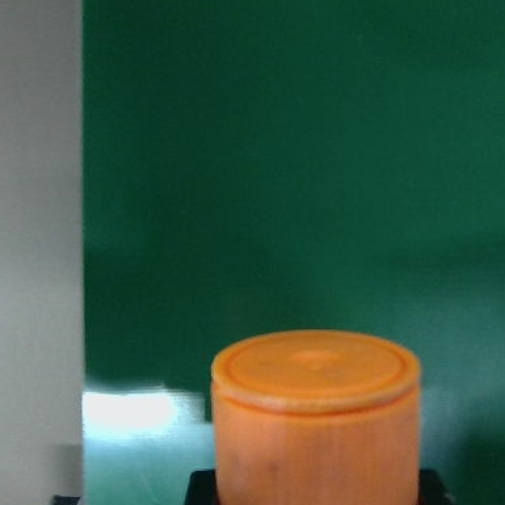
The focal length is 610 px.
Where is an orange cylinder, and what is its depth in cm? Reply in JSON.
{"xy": [318, 405], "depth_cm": 11.9}
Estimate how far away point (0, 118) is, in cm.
25.3
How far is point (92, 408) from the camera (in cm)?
19.2
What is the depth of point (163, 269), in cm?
18.6
